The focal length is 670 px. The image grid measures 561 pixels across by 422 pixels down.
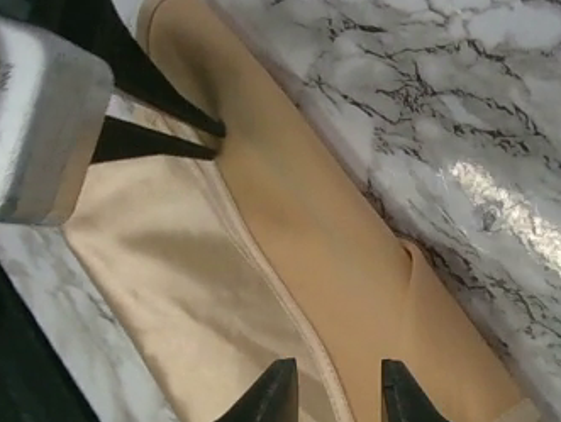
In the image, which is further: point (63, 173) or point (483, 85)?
point (483, 85)

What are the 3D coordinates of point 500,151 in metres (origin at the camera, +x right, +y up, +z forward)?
(0.073, 0.020, 0.218)

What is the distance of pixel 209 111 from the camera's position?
30.8 cm

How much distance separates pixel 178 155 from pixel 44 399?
0.28 metres

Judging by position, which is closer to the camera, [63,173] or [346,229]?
[63,173]

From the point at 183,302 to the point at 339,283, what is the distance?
0.388ft

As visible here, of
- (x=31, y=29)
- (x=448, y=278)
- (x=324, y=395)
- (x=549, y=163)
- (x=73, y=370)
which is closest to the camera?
(x=31, y=29)

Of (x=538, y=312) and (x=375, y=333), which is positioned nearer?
(x=538, y=312)

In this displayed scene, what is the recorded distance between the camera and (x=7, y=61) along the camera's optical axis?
0.14m

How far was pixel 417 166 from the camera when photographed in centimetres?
24.3

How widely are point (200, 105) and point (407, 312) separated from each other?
0.456 feet

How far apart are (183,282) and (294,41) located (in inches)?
5.36

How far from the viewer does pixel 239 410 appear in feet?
0.36

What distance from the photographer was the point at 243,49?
289 mm

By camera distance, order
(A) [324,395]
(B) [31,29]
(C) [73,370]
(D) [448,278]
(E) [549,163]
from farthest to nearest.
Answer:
1. (C) [73,370]
2. (A) [324,395]
3. (D) [448,278]
4. (E) [549,163]
5. (B) [31,29]

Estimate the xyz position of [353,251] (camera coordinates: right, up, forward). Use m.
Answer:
(0.028, -0.015, 0.250)

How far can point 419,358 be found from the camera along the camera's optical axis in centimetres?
22.4

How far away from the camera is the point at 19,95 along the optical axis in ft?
0.47

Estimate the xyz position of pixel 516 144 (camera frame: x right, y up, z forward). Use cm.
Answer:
(7.7, 2.2, 21.4)

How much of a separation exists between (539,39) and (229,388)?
217 millimetres

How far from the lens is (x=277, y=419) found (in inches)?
4.44

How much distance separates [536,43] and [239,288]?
174 millimetres

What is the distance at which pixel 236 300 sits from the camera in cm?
32.2
